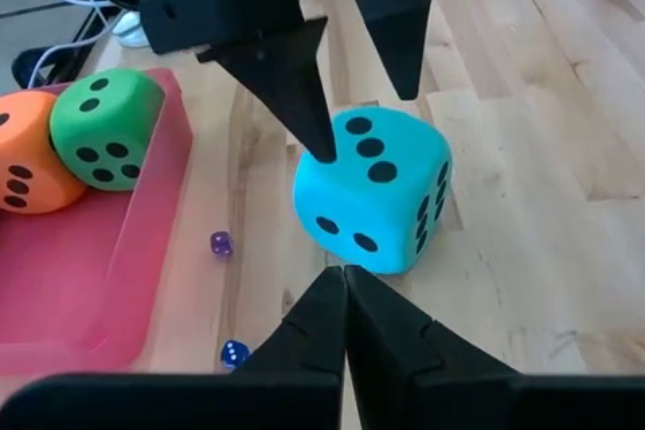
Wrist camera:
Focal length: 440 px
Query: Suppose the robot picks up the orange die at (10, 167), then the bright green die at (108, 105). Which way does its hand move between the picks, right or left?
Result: Right.
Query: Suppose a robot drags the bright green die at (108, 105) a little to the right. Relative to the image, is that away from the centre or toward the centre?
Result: Toward the centre.
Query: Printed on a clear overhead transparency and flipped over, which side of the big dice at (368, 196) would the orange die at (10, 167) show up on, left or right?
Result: Right.
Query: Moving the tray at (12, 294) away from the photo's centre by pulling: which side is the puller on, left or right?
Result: Left.
